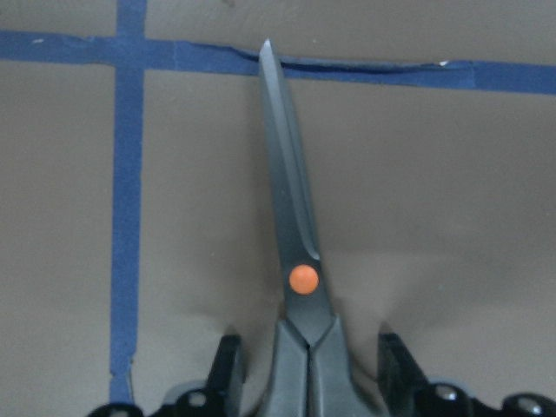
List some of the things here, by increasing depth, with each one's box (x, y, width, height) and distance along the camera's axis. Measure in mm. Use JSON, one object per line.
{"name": "blue tape", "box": [0, 0, 556, 402], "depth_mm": 140}
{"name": "gray scissors", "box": [257, 40, 117, 377], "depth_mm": 144}

